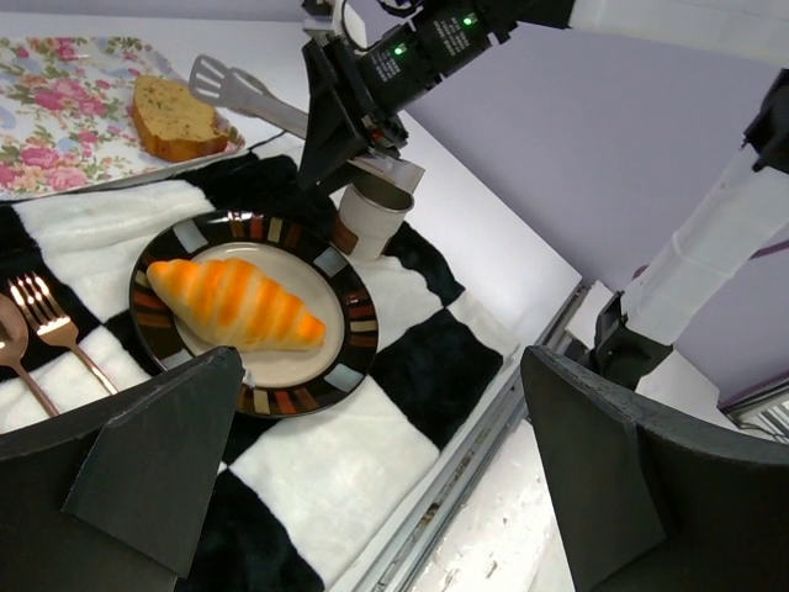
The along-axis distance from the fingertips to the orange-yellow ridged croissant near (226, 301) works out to 15.9 centimetres.
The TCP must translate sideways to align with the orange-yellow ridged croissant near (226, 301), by 12.9 centimetres to the left.
